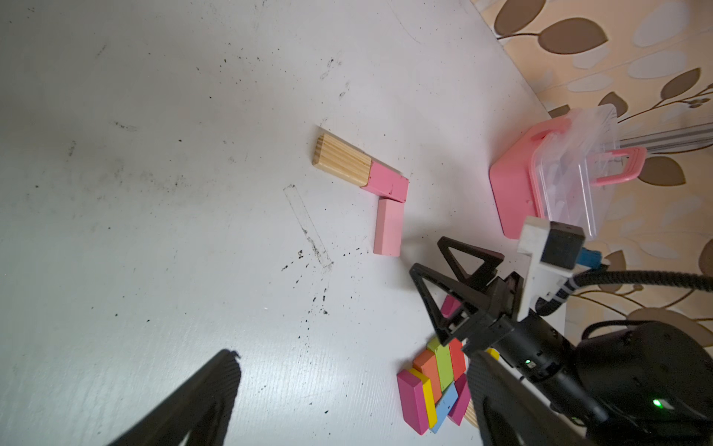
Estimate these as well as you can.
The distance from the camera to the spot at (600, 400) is 22.1 cm.
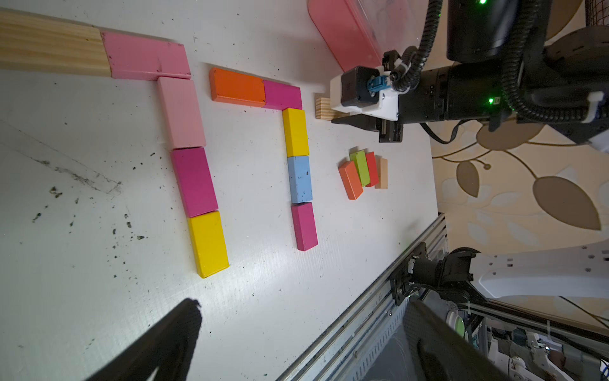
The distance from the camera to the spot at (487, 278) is 37.6 cm.
